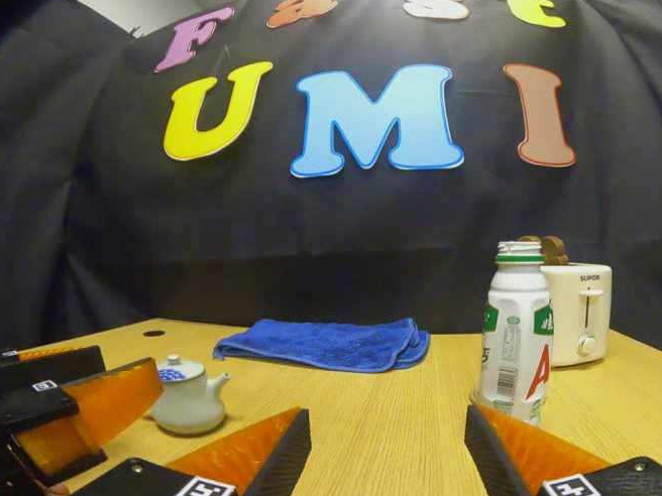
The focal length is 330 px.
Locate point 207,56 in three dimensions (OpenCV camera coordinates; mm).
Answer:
(-411, -665, 768)

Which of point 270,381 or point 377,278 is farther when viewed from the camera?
point 377,278

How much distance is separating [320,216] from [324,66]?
0.427 m

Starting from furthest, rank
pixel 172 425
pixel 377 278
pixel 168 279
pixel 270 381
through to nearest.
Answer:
pixel 168 279, pixel 377 278, pixel 270 381, pixel 172 425

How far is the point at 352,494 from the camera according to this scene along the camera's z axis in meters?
0.170

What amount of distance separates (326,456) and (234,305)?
1.817ft

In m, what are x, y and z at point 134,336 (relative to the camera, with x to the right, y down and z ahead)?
(-0.484, 0.220, 0.641)

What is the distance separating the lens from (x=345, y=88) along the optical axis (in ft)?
2.107

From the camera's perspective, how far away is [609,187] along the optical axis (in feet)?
1.680

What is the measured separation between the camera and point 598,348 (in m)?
0.321

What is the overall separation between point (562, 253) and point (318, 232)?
0.463 metres

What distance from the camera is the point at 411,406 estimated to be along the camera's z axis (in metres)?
0.314

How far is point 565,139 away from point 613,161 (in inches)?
5.43

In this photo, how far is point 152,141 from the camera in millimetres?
778

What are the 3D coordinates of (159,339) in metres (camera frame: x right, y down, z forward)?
(-0.391, 0.215, 0.617)

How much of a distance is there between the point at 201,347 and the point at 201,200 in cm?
38.9

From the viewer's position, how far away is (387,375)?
0.415 metres

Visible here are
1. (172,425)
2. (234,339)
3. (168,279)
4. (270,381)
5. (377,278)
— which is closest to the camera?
(172,425)

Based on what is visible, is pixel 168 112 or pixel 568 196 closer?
pixel 568 196

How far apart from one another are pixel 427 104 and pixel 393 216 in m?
0.290

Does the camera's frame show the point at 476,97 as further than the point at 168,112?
No

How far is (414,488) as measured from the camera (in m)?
0.169

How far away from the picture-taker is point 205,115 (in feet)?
2.424
